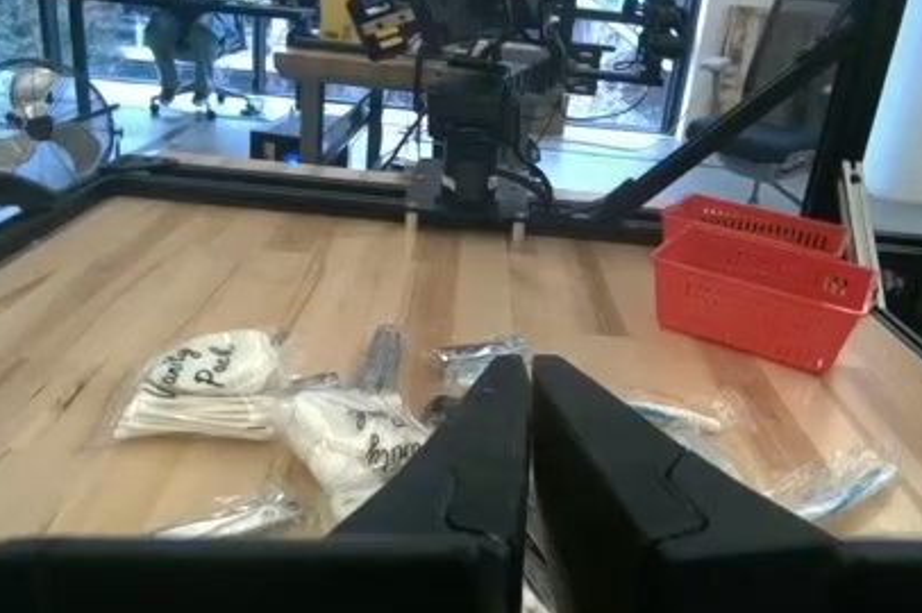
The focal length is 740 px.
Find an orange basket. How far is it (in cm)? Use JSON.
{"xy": [761, 296], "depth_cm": 51.8}
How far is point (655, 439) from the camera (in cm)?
7.6
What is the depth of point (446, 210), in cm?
74.0
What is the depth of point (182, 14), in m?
4.118
